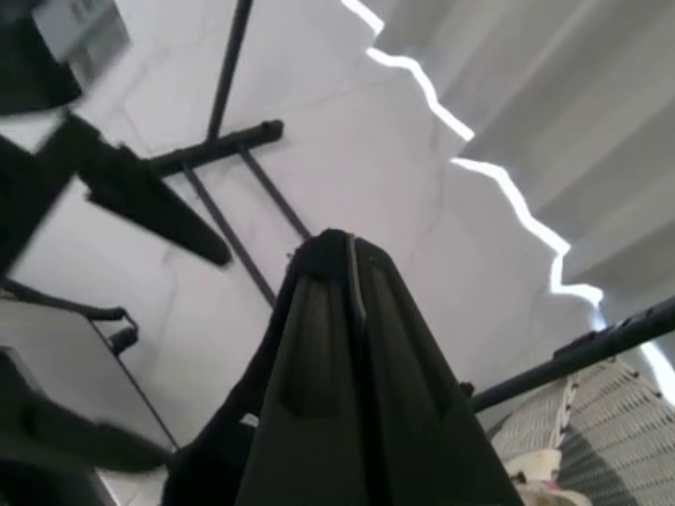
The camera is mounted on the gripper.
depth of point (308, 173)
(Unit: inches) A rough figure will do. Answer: approx. 49 in
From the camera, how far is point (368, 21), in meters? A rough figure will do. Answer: approx. 1.58 m
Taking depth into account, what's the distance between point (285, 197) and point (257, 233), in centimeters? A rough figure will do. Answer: approx. 13 cm
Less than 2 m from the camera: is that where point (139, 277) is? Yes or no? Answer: yes
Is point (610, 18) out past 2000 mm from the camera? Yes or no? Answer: no
